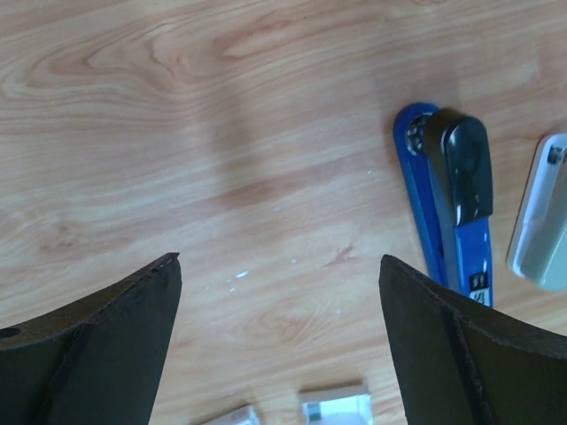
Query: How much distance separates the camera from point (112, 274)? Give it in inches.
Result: 10.5 inches
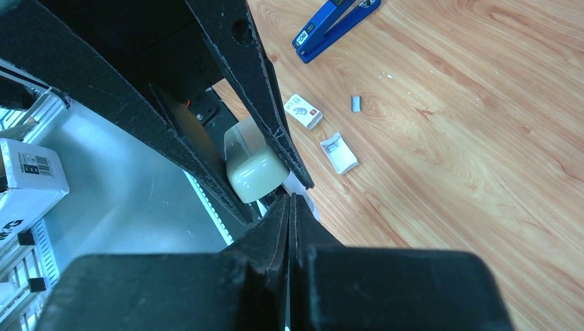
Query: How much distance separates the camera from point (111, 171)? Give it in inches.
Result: 23.1 inches
